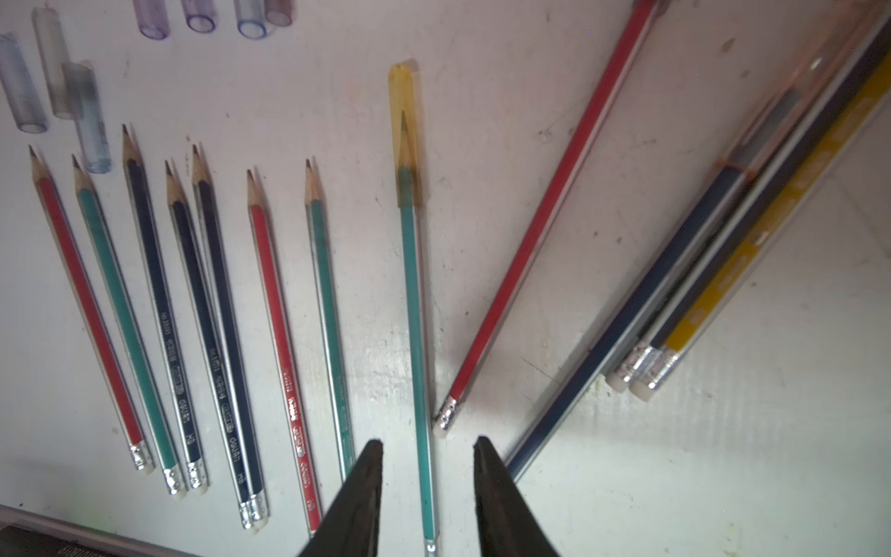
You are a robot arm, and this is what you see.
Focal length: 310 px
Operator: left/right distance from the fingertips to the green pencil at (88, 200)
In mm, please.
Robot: 188mm to the left
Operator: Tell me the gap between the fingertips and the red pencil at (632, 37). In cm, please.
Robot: 13.8cm
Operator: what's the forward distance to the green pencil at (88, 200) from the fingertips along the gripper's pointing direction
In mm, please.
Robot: 104mm
